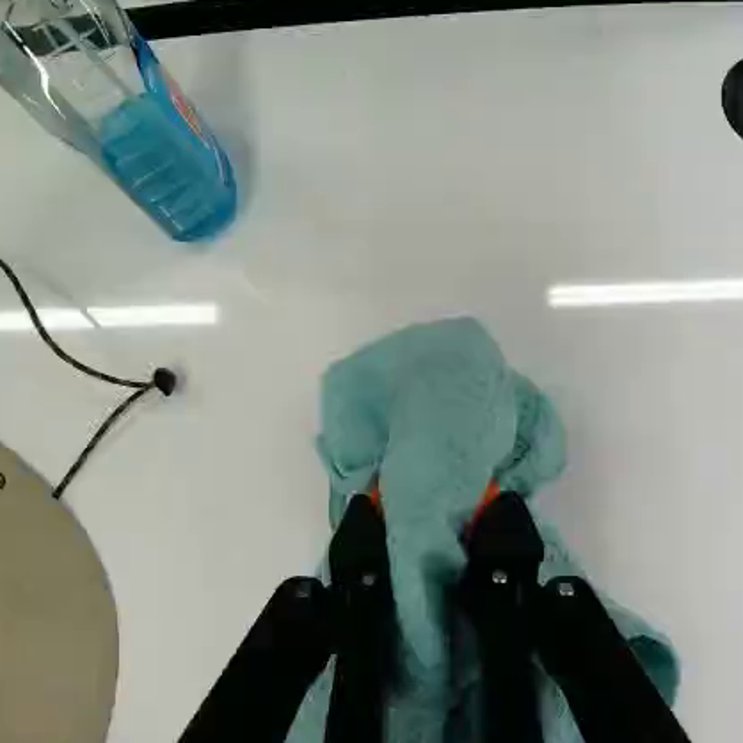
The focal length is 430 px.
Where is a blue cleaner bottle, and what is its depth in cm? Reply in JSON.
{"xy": [45, 27], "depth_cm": 17.0}
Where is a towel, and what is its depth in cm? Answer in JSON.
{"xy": [423, 409], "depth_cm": 13.0}
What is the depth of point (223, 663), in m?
0.263
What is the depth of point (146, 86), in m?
0.206
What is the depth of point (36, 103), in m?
0.185
